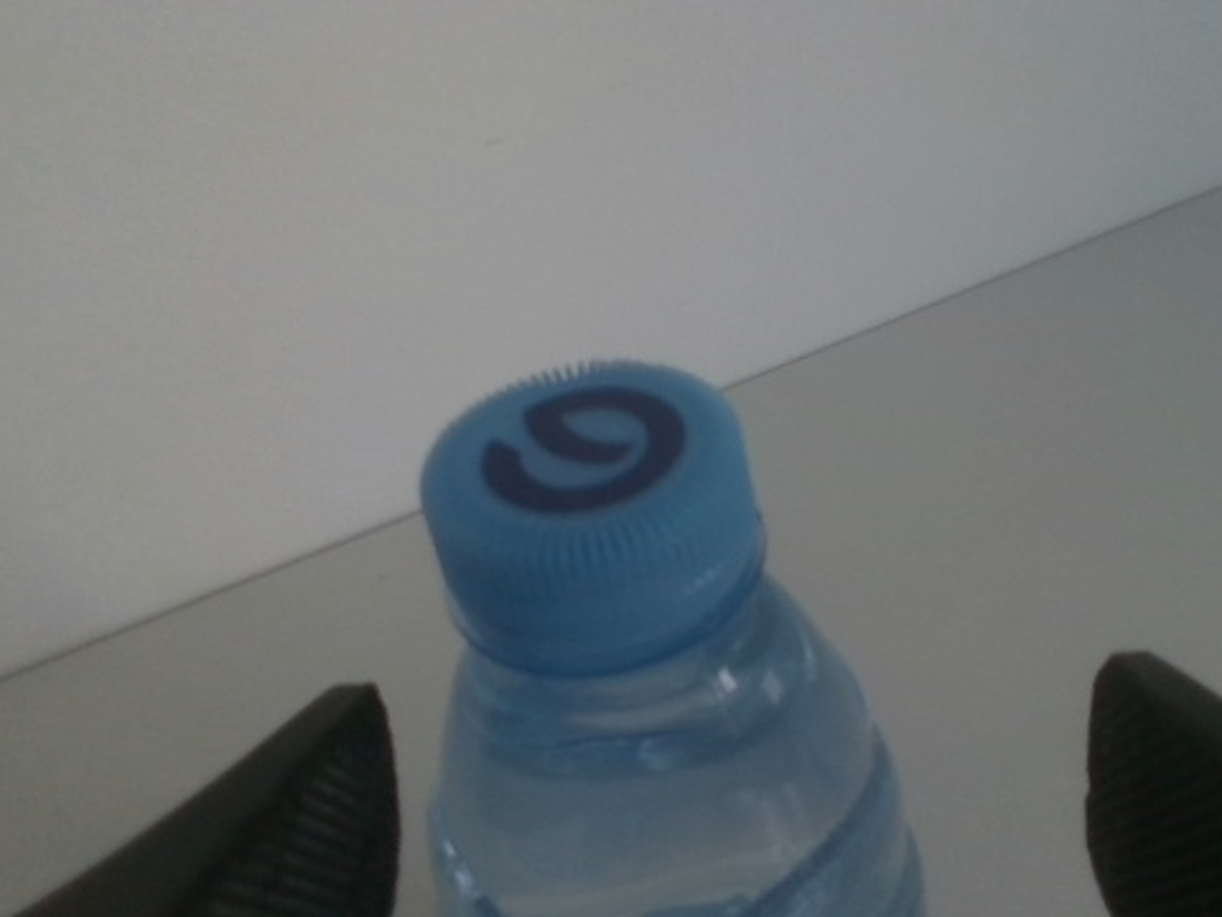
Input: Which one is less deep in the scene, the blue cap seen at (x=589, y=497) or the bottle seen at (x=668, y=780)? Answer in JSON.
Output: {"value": "bottle"}
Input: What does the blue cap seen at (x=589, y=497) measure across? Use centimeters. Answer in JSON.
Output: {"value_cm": 10.0}
